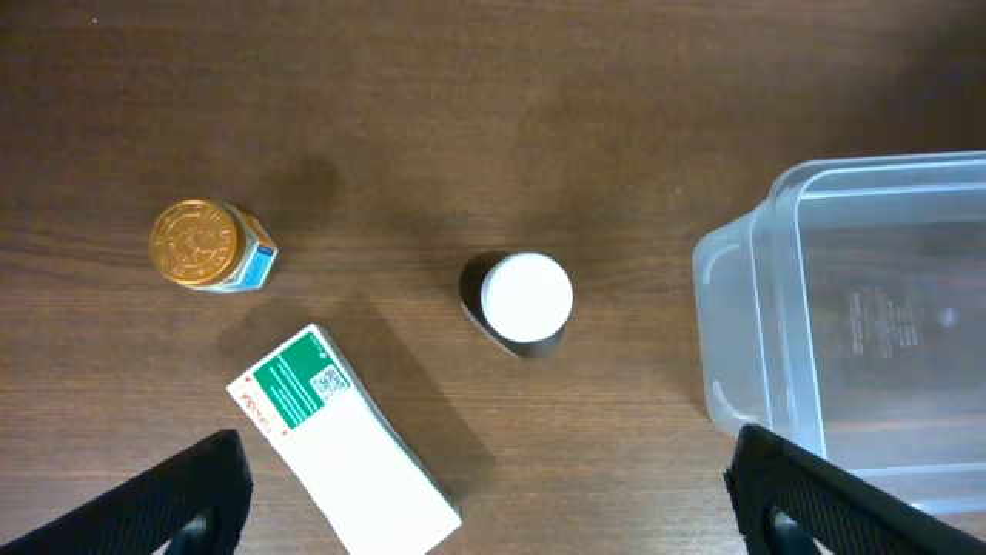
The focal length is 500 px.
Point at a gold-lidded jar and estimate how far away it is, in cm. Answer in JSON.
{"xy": [202, 244], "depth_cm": 22.0}
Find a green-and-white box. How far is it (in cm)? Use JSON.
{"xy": [342, 447], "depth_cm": 23.6}
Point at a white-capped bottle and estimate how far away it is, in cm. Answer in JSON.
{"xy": [526, 298], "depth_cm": 16.4}
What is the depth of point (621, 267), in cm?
28.3
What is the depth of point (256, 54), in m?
0.286
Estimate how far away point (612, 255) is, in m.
0.284
